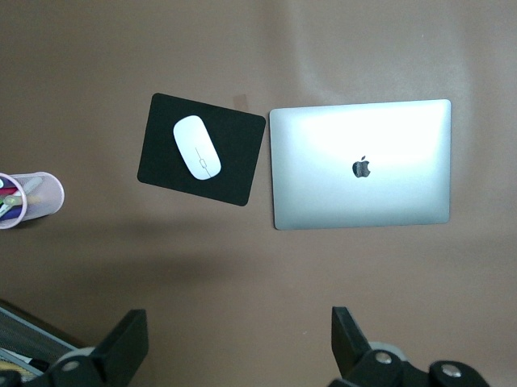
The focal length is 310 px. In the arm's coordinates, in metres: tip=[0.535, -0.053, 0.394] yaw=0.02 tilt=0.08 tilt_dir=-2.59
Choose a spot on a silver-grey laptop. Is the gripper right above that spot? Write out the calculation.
Silver-grey laptop: at (356, 165)
Going straight down, the gripper lands at: (271, 202)
Error right in the image ≈ 0.147 m
Error up in the image ≈ 0.063 m
Image right, in the arm's axes = (cos(yaw), sin(yaw)) = (cos(0.02), sin(0.02)) = (1.000, 0.020)
Image up, in the arm's axes = (-sin(yaw), cos(yaw)) = (-0.020, 1.000)
Move = error right · image right + error up · image up = 0.147 · (1.000, 0.020) + 0.063 · (-0.020, 1.000) = (0.146, 0.066) m
New position = tip + move = (0.535, -0.053) + (0.146, 0.066) = (0.681, 0.013) m
Distance to move = √(0.146² + 0.066²) = 0.160 m
Lined up (within 0.02 m)? 0.160 ≥ 0.02, so no
